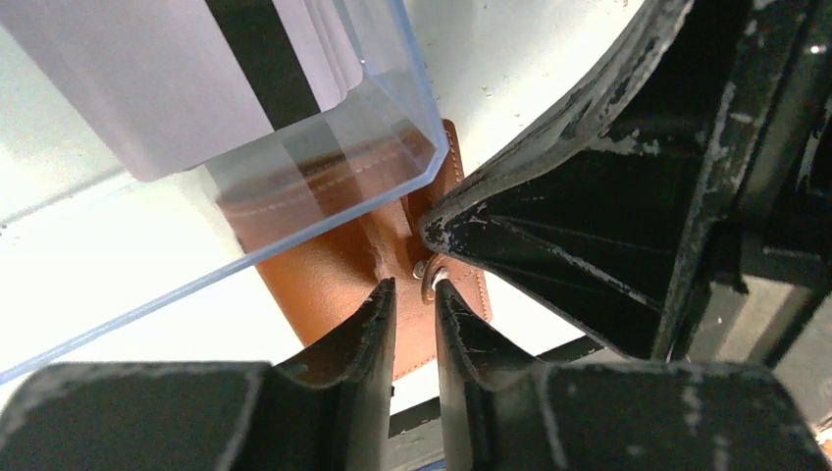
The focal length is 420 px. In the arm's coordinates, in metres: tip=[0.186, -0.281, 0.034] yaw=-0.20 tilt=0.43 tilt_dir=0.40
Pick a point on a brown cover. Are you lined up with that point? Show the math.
Brown cover: at (322, 277)
Going straight down, the gripper lands at: (400, 263)
Offset right in the image ≈ -0.029 m
Offset up in the image ≈ 0.003 m
Image right, in the arm's axes = (cos(yaw), sin(yaw)) = (cos(-0.20), sin(-0.20)) = (0.980, -0.199)
Image up, in the arm's axes = (-sin(yaw), cos(yaw)) = (0.199, 0.980)
Move = offset right × image right + offset up × image up = -0.029 × (0.980, -0.199) + 0.003 × (0.199, 0.980) = (-0.028, 0.009) m
Target = tip + move = (0.186, -0.281) + (-0.028, 0.009) = (0.158, -0.272) m
Length of the move = √((-0.028)² + 0.009²) = 0.029 m
Lined up (within 0.02 m)? 0.029 ≥ 0.02, so no
